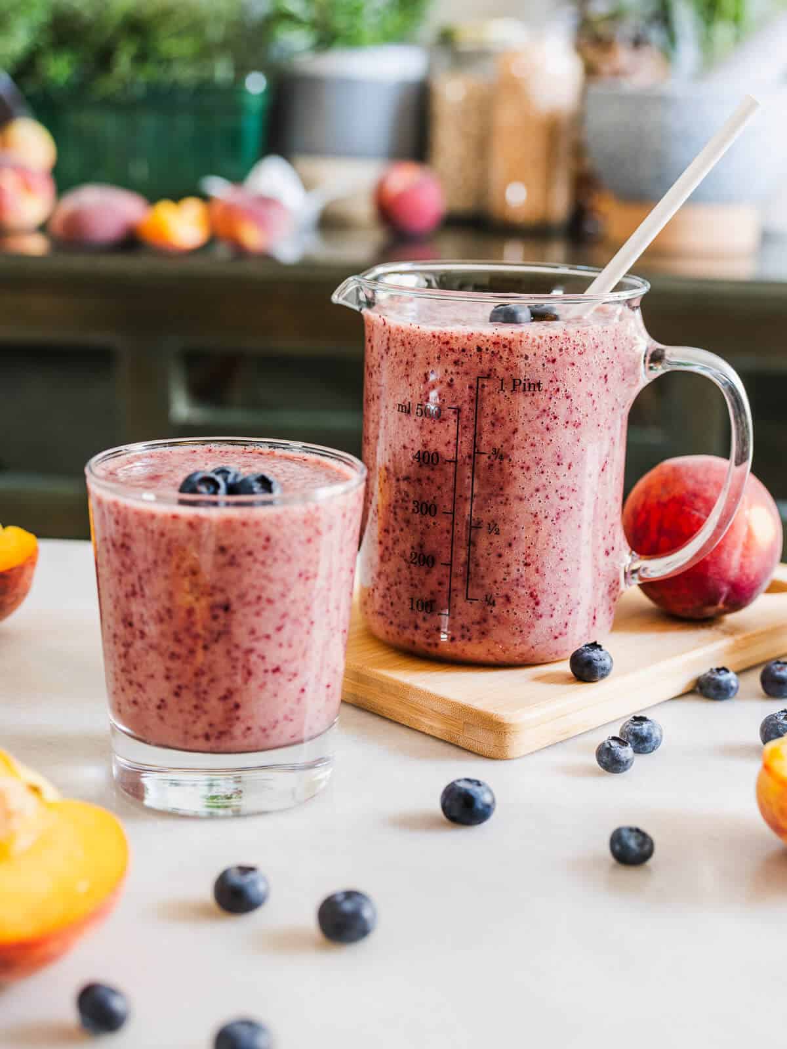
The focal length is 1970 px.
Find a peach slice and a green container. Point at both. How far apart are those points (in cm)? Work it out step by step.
Peach slice: at (176, 226), depth ≈ 126.5 cm
Green container: at (157, 138), depth ≈ 139.7 cm
Difference across the image ≈ 8.7 cm
Depth difference = 139.7 - 126.5 = 13.2 cm
Distance = √(difference across the image² + depth difference²) = √(8.7² + 13.2²) = 15.8 cm
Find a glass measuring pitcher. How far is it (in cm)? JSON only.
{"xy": [510, 454], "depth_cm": 74.3}
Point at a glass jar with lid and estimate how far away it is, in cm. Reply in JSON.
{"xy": [535, 130], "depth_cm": 134.7}
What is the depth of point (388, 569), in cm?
76.3
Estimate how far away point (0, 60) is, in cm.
137.4
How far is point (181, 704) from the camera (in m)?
0.69
